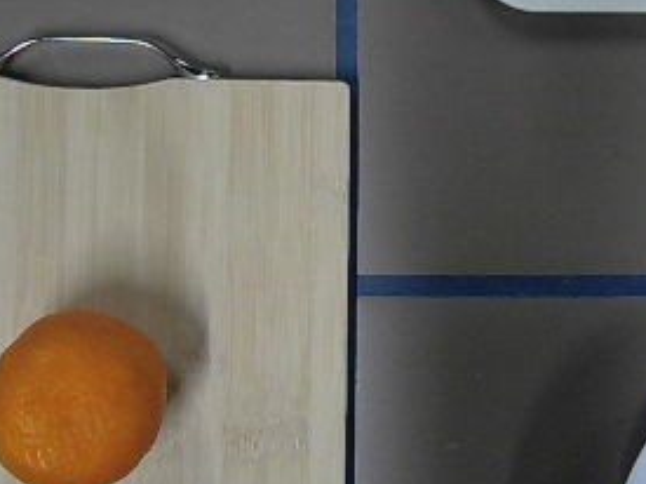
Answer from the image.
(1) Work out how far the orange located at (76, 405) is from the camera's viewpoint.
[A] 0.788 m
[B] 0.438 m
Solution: [B]
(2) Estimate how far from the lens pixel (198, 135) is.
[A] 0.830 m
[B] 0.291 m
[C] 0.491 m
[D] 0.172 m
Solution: [C]
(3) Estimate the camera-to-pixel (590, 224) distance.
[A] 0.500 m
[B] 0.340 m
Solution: [A]
